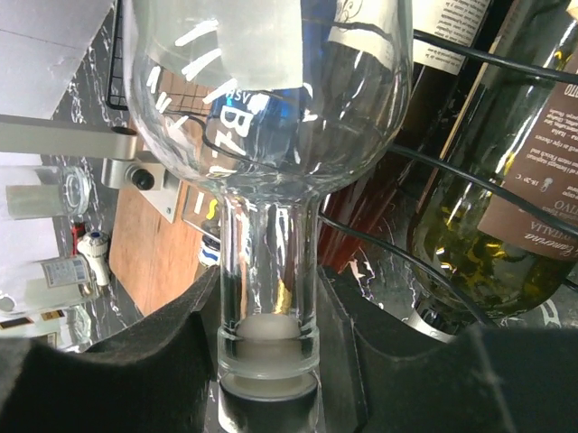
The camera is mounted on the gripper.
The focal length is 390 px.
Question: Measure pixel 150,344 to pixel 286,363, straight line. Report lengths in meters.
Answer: Around 0.051 metres.

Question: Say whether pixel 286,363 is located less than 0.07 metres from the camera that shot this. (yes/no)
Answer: No.

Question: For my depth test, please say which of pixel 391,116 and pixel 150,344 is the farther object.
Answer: Pixel 391,116.

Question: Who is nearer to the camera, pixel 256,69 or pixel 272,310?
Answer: Pixel 256,69.

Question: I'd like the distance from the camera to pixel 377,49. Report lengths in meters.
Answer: Around 0.099 metres.

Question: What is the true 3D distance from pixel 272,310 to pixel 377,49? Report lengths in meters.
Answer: Around 0.077 metres.

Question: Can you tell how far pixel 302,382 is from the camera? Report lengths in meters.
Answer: Around 0.113 metres.

